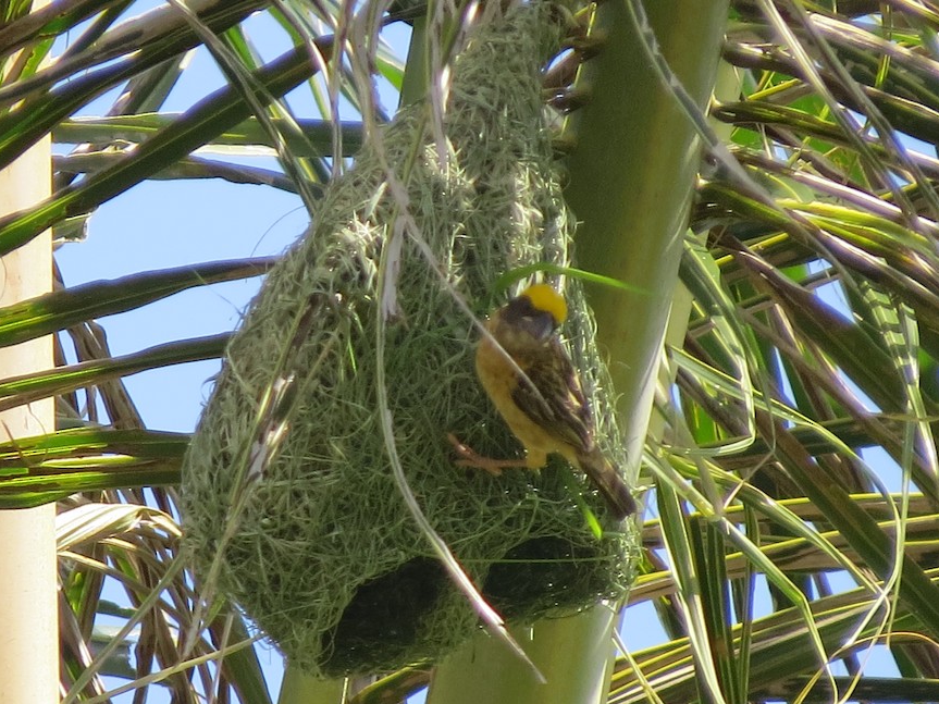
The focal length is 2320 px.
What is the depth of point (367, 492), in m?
1.29
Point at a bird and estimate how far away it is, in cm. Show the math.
Pixel: (541, 396)
Opposite edges: (502, 307), (619, 518)
Span in pixels = √((619 - 502)² + (518 - 307)²) = 241 px
Actual span ≈ 13.0 cm
Depth = focal length · actual span / span in pixels = 2320 · 13.0 / 241 = 125.1 cm
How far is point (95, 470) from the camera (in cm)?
149.4
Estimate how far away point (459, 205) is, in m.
1.30
